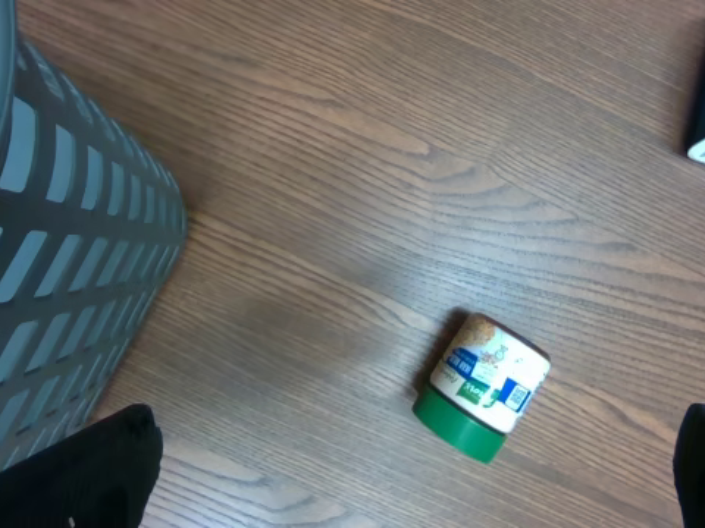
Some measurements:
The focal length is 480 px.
<question>If this photo were mirrored horizontally, on which side of the gripper would the green-lidded grocery jar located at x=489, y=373 appear, left or right?</question>
<answer>left</answer>
<question>Should someone behind the camera, looking the same way, grab the green-lidded grocery jar with their right or left hand if they want to reach across their body?</question>
<answer>left</answer>
